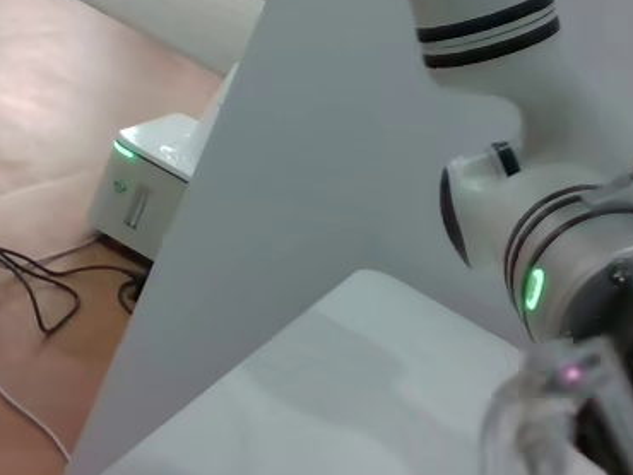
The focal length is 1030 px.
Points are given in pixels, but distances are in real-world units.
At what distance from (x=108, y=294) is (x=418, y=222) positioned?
137.3cm

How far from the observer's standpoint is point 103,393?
924 millimetres

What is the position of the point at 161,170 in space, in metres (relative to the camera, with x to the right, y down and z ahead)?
(-0.322, -0.141, 2.139)

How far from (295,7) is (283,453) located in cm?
38.4

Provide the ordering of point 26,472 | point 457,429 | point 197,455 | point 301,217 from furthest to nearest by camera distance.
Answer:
point 26,472 > point 301,217 > point 457,429 > point 197,455

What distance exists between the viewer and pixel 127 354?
90.2 centimetres

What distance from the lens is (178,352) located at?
34.60 inches

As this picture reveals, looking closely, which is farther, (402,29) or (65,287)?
(65,287)

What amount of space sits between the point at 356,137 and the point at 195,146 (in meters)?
1.51

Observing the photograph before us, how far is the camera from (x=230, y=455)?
470 mm

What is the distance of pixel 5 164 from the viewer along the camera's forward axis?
7.631 ft

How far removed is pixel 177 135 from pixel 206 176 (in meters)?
1.48

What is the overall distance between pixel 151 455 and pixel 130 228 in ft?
5.89

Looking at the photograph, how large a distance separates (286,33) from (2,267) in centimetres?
132.6

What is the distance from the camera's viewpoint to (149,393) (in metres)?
0.90

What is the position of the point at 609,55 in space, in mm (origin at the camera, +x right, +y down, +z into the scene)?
(192, -120, 687)

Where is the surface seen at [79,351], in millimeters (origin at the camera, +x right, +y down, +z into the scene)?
(-420, 202, 1830)

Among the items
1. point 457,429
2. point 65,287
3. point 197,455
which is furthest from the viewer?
point 65,287

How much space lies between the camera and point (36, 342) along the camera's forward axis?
1.79 metres

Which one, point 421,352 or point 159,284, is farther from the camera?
point 159,284

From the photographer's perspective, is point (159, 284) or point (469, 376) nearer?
point (469, 376)

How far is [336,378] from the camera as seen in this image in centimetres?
58.1

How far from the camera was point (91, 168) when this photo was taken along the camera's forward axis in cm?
252.7
